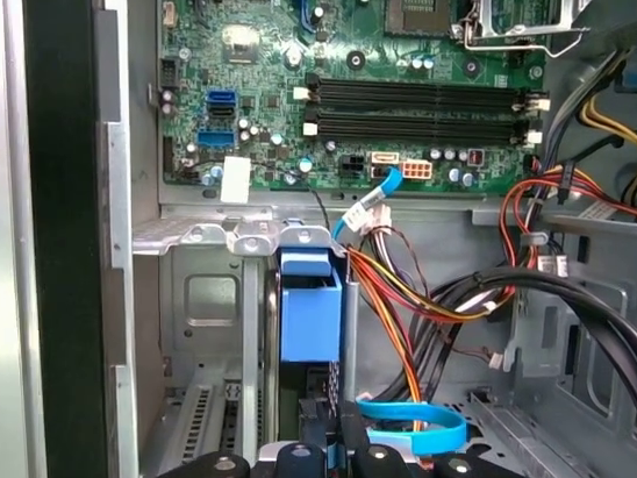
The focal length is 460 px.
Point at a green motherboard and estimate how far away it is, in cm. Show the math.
Position in the image: (277, 44)
Edge pixels: (160, 76), (542, 76)
Span in pixels = 542 − 160 = 382 px
Actual span ≈ 24.0 cm
Depth = focal length × actual span ÷ span in pixels = 460 × 24.0 ÷ 382 = 28.9 cm
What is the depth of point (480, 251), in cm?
32.1
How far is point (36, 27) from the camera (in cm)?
12.5
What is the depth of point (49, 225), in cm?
13.4
